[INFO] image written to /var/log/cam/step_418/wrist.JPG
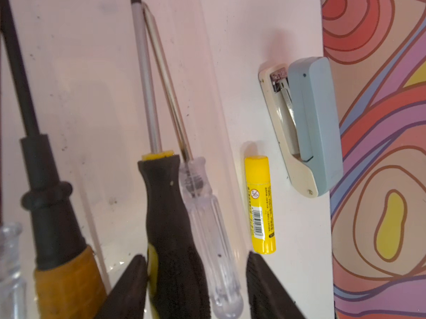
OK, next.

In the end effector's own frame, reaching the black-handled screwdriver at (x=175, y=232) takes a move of 0.6 centimeters to the left, 1.3 centimeters up and 0.5 centimeters forward.
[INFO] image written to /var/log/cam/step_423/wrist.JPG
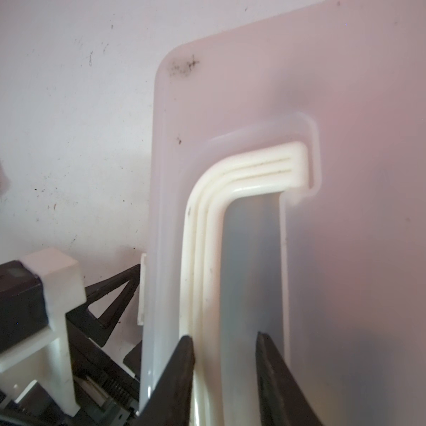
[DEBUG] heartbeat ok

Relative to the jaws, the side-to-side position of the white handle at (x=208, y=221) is 0.5 centimeters to the left.
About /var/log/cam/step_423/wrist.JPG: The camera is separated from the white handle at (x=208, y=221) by 10.2 centimeters.
